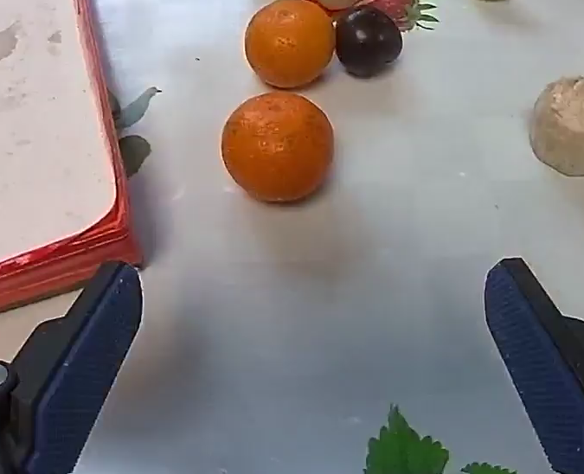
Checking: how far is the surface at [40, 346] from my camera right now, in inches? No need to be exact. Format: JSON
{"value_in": 3}
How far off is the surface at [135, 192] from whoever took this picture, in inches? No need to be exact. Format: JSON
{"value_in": 7}
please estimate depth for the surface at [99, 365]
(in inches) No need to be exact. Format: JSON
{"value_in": 4}
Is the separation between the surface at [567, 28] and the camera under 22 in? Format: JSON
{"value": true}
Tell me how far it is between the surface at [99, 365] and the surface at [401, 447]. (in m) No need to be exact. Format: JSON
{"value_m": 0.09}
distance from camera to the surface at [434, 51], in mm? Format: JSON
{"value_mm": 221}
